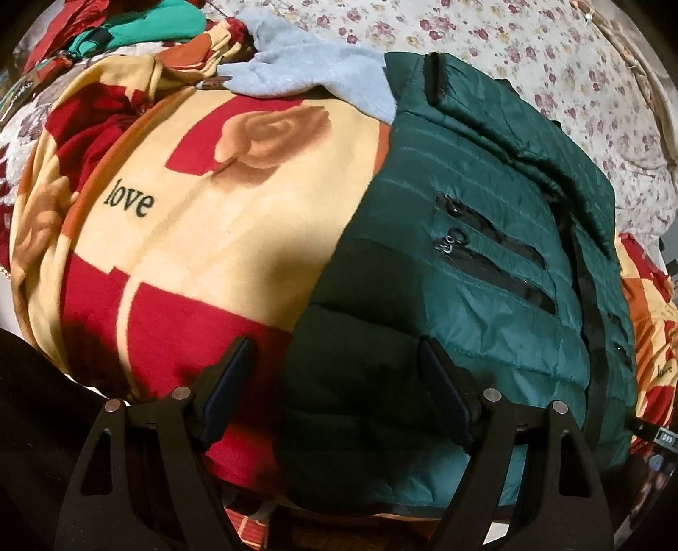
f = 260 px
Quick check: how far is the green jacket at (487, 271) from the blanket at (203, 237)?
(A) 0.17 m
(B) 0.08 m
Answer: (A)
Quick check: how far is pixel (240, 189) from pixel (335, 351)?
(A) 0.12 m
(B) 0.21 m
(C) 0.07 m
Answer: (A)
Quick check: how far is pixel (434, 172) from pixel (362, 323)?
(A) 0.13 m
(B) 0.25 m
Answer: (A)
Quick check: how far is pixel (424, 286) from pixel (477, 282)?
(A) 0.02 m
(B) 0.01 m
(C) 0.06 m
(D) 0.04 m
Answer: (D)
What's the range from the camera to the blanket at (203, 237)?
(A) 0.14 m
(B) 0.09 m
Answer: (A)
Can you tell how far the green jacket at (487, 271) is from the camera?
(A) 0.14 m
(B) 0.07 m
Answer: (A)
